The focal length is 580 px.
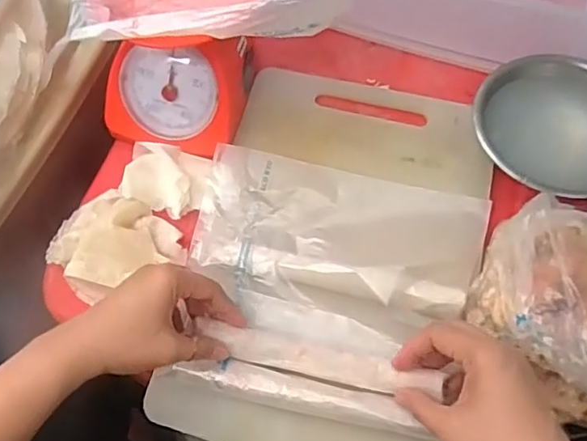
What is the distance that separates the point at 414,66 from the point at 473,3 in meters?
0.133

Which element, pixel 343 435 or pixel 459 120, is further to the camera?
pixel 459 120

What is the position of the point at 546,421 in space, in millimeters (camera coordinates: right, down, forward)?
(159, 127, 396)

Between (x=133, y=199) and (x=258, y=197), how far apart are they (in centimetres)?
12.6

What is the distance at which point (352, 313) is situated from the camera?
1.752 feet

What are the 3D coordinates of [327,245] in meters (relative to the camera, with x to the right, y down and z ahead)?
(0.030, 0.023, 0.536)

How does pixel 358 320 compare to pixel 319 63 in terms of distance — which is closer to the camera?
pixel 358 320

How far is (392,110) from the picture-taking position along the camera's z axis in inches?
25.41

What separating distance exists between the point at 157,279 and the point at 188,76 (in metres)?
0.235

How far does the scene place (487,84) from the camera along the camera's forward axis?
60.4cm

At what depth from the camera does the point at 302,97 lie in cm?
64.5

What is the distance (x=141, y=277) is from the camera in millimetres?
440

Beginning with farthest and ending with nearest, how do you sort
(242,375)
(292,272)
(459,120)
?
(459,120), (292,272), (242,375)

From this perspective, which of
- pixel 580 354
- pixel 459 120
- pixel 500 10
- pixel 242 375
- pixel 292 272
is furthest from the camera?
pixel 500 10

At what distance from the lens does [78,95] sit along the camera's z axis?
0.645 metres

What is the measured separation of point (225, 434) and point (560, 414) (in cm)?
27.4

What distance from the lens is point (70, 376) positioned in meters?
0.388

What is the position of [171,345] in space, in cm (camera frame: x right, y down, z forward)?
(-9.3, 9.4, 42.8)

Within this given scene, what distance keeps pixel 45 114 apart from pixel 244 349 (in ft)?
1.127

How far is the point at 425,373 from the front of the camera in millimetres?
481

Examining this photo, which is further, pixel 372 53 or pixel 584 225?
pixel 372 53

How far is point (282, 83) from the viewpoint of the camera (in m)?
0.647

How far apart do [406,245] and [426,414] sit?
0.147 m
